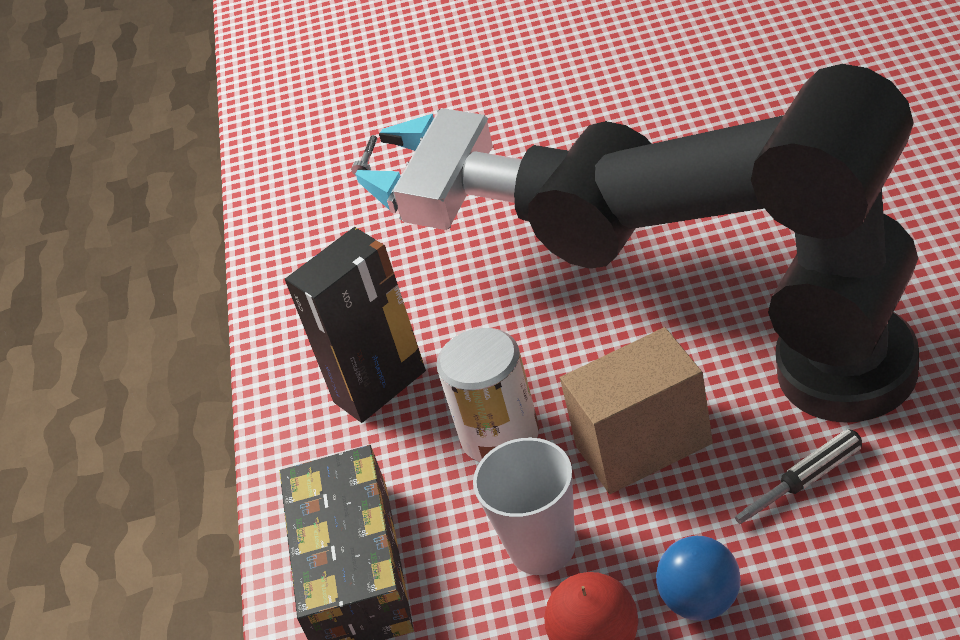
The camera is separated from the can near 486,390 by 1.30m.
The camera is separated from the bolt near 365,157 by 1.50m.
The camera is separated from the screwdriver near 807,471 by 1.28m.
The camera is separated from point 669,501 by 1.31m.
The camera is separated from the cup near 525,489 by 1.29m.
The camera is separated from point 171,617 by 2.47m.
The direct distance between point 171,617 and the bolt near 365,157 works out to 1.23m.
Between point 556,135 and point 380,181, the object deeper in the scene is point 556,135.
